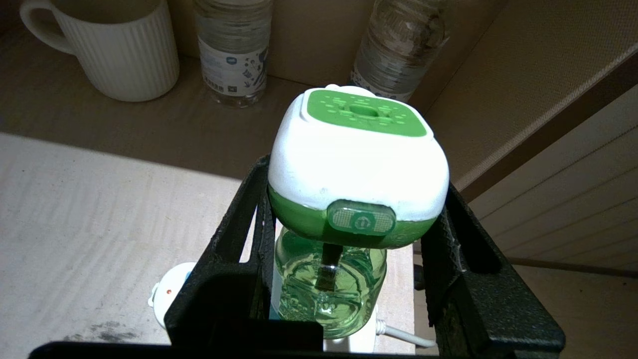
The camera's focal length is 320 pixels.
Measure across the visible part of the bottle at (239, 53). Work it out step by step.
Physical size ~ 6.3 cm
Opposite edges: (200, 53), (267, 53)
Size in the image = 267 - 200 = 67 px
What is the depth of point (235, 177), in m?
0.322
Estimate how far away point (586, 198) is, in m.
0.617
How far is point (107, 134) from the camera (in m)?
0.323
